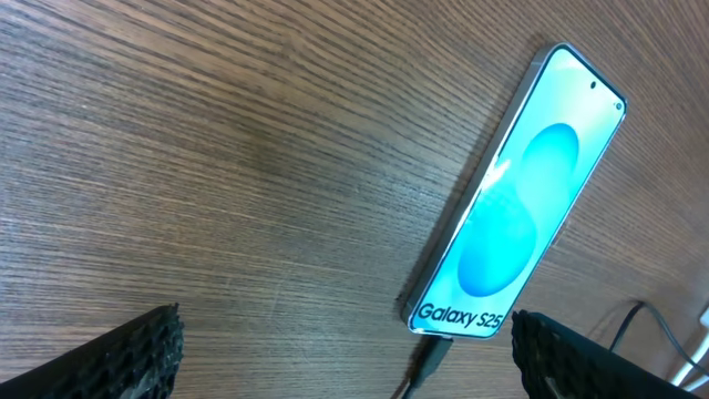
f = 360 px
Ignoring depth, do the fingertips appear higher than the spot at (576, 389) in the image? Yes
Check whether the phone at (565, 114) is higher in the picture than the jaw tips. Yes
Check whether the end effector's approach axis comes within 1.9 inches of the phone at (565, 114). No
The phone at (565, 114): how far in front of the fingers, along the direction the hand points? 93 millimeters
